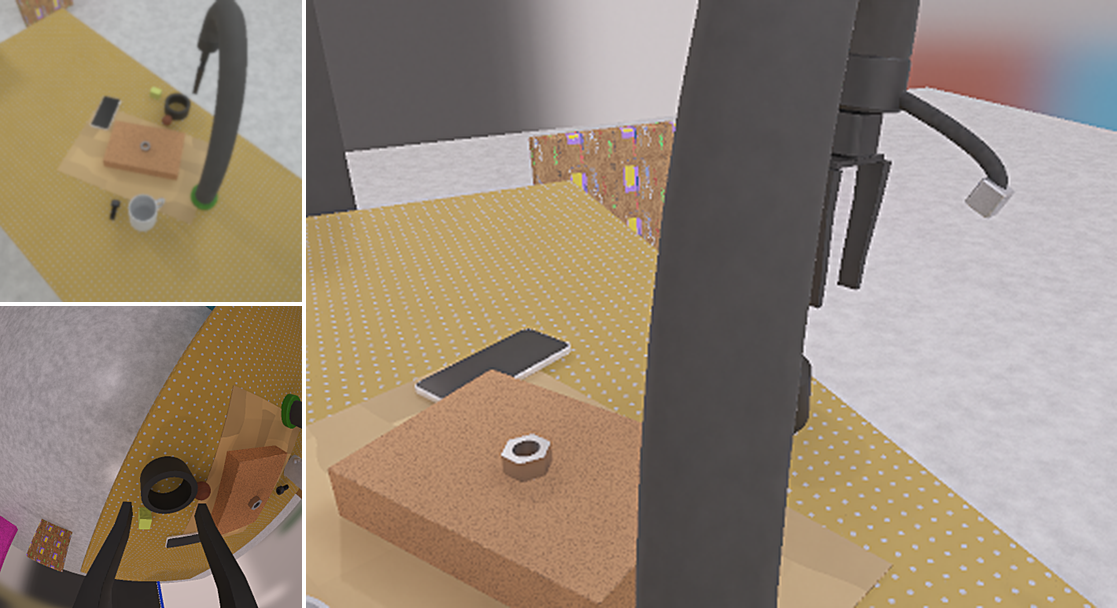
The mug at pixel <299, 473> is how far from the camera? (Unit: m) A rough figure will do.
0.24
The block at pixel <144, 518> is how far from the camera? (Unit: m) A rough figure will do.
0.27
The bolt at pixel <281, 489> is how far from the camera? (Unit: m) A rough figure will do.
0.33
The box at pixel <245, 484> is how far from the camera? (Unit: m) A rough figure will do.
0.24
The ball at pixel <203, 491> is how far from the camera? (Unit: m) A rough figure will do.
0.25
